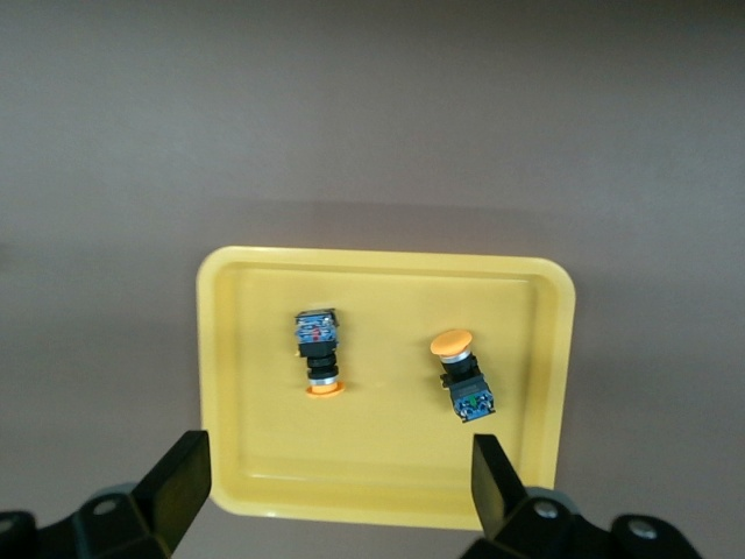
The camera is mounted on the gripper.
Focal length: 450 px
To line the gripper up with the yellow tray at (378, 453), it should move 1.7 cm right and 14.6 cm down.
To be level with the yellow-orange cap at (448, 344), the gripper must still advance 23.7 cm.
To line up with the yellow-orange cap at (448, 344), the gripper must shift right.
